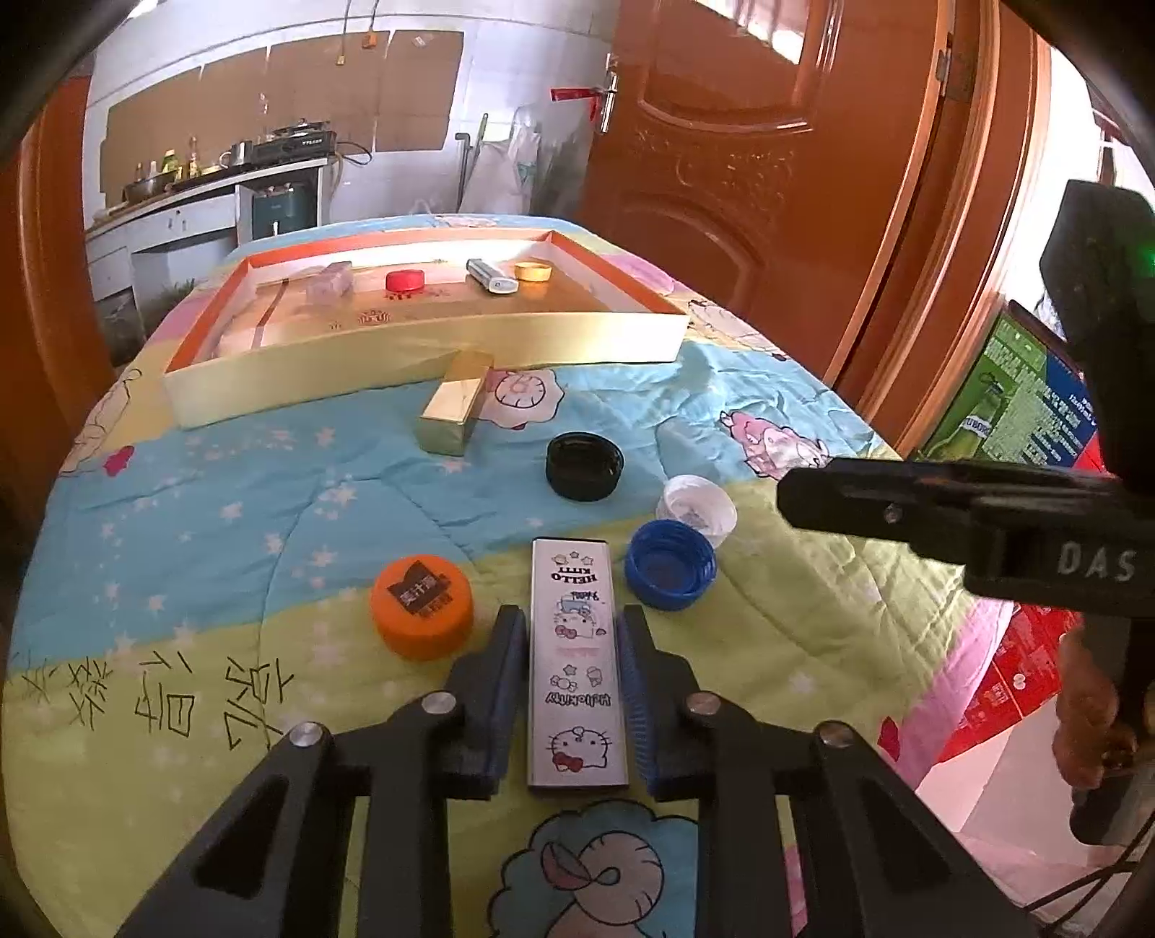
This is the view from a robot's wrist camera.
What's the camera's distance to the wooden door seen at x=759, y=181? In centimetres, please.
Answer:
about 53.6 centimetres
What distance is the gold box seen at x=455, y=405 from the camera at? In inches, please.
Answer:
about 6.9 inches
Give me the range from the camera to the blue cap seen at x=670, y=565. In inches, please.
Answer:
about 5.9 inches
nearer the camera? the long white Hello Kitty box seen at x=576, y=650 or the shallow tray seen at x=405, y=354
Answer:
the long white Hello Kitty box
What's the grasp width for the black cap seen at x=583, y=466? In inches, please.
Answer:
about 1.2 inches
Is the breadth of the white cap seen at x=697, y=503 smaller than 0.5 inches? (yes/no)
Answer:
no
